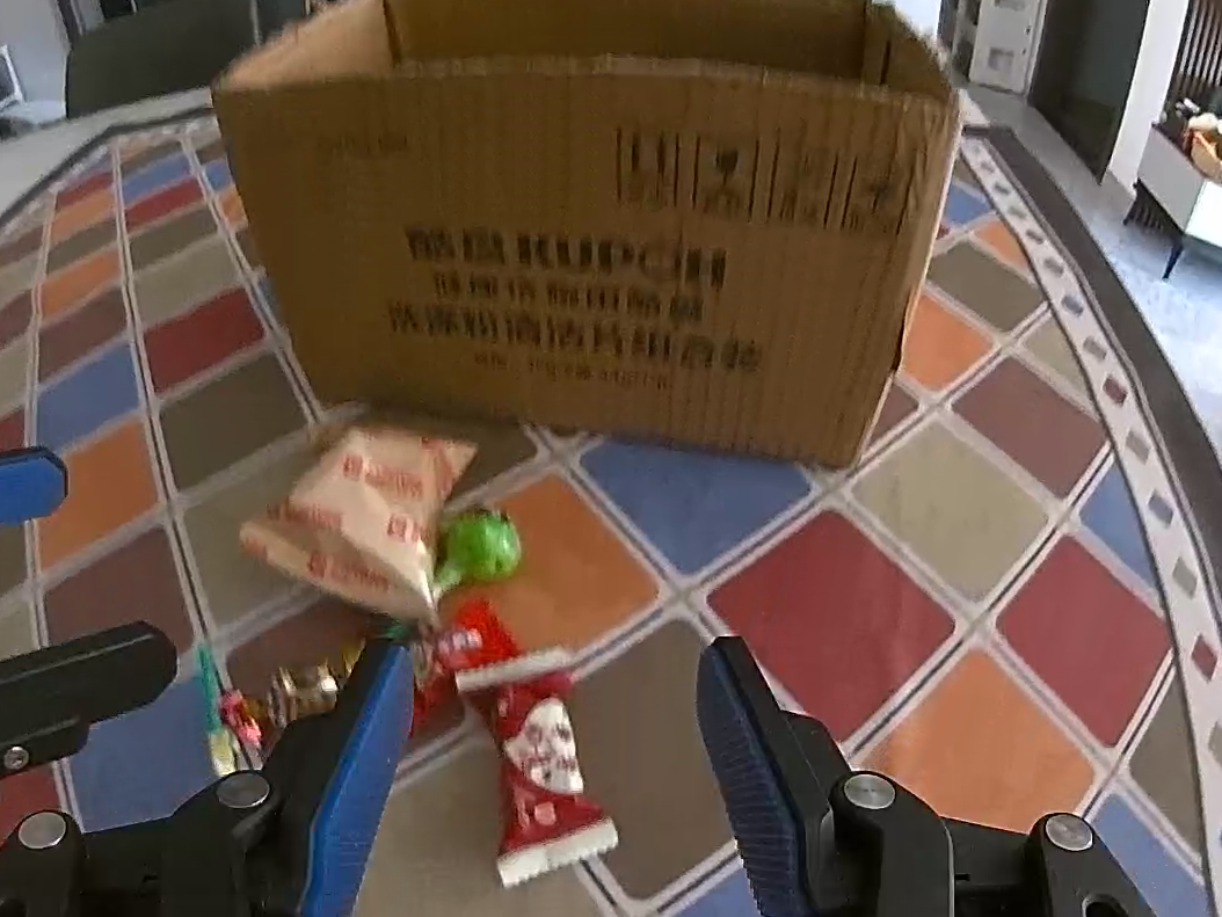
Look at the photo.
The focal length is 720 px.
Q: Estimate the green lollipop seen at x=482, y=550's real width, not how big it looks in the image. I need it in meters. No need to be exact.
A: 0.03 meters.
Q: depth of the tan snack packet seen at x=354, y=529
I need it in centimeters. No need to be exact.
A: 22 centimeters.
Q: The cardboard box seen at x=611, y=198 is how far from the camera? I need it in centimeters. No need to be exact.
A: 19 centimeters.
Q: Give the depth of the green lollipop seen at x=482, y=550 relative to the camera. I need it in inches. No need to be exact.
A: 9 inches.
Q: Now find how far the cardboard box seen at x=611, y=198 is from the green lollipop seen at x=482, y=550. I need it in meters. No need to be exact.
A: 0.11 meters.
